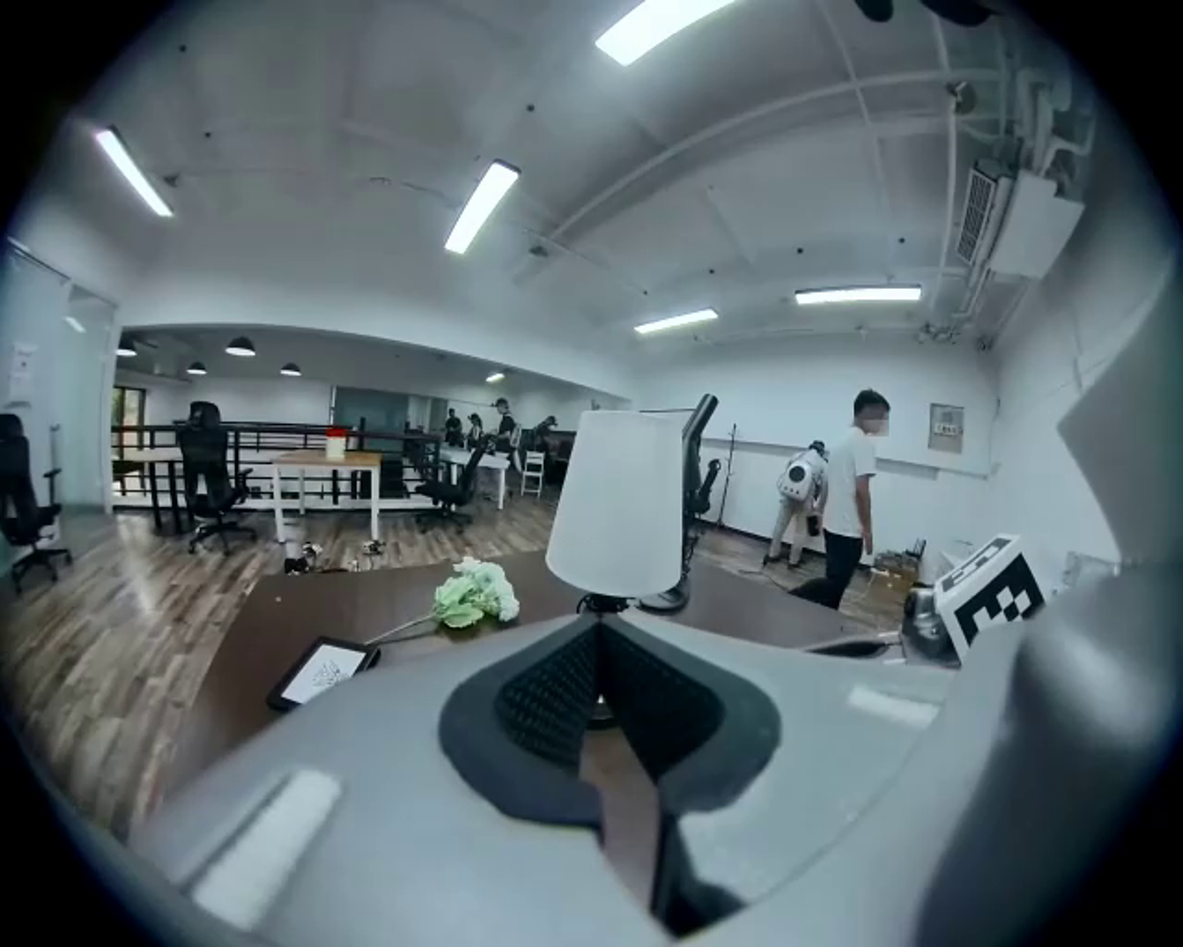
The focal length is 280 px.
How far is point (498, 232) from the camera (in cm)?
243.0
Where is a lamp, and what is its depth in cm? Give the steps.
Pixel: (620, 498)
Edge pixels: (611, 595), (624, 410)
Size in the image = √((624 − 611)² + (595 − 410)²) = 185 px
Physical size ≈ 17.1 cm
Distance from the camera = focal length × physical size ÷ size in the image = 280 × 17.1 ÷ 185 = 25.9 cm
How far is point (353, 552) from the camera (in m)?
1.849
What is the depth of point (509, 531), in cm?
306.6
